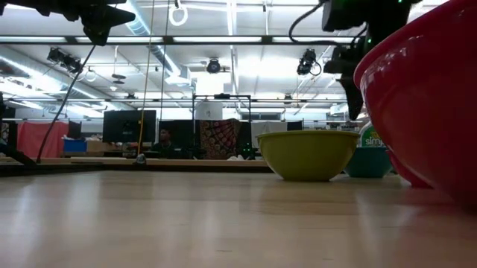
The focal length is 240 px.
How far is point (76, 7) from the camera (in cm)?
39.3
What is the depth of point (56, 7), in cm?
37.9
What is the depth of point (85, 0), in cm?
35.9
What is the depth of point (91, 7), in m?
0.42
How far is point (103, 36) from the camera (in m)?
0.48
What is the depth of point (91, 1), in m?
0.36
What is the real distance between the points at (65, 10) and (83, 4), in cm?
3.1
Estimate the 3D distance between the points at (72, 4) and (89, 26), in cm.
4.9
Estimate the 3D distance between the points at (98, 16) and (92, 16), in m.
0.01
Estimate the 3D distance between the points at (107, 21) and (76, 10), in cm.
4.6
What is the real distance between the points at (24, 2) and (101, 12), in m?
0.11
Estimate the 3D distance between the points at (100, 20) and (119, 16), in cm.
3.2
